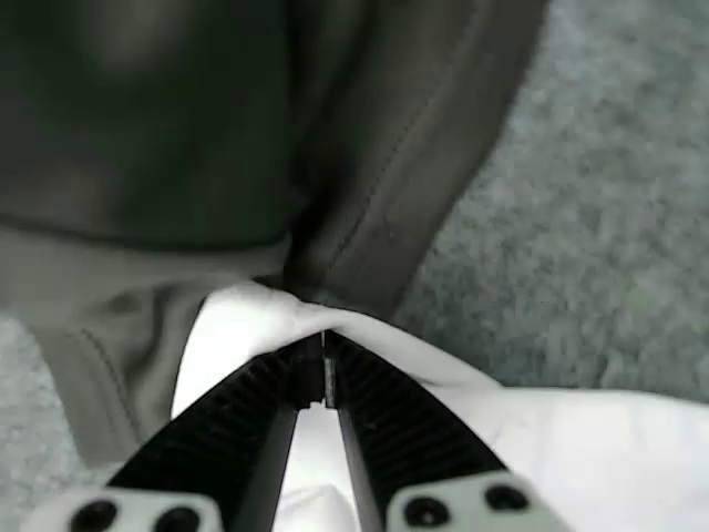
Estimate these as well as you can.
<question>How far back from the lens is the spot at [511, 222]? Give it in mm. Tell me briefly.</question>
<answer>About 126 mm.</answer>
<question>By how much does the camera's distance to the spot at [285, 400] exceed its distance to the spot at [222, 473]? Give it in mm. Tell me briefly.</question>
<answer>That's about 25 mm.</answer>
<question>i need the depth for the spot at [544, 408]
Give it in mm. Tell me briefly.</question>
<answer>Looks like 137 mm.</answer>
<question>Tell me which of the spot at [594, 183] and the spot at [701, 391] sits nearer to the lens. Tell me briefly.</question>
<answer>The spot at [594, 183] sits closer.</answer>
